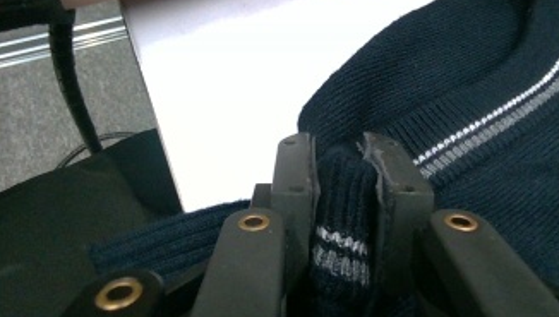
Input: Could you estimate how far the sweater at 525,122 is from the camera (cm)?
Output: 12.0 cm
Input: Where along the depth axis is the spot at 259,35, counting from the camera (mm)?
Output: 154 mm
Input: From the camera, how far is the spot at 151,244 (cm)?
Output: 9.7 cm
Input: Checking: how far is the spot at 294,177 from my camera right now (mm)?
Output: 84 mm
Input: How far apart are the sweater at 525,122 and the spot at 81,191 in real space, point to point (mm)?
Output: 176 mm
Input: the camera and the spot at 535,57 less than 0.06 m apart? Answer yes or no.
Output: no
